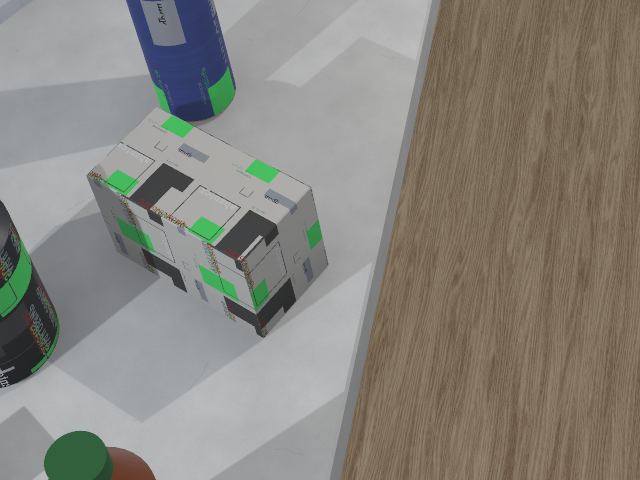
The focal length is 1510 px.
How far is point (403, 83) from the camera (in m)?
1.006
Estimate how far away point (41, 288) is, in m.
0.888
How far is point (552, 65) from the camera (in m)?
2.222
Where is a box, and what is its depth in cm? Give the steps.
Location: (210, 220)
Opposite edges: (107, 156), (315, 279)
Size in pixels = √((315 − 107)² + (279 − 156)²) = 242 px
Actual size ≈ 14.5 cm
Distance = focal length × actual size / size in pixels = 1510 × 14.5 / 242 = 90.5 cm
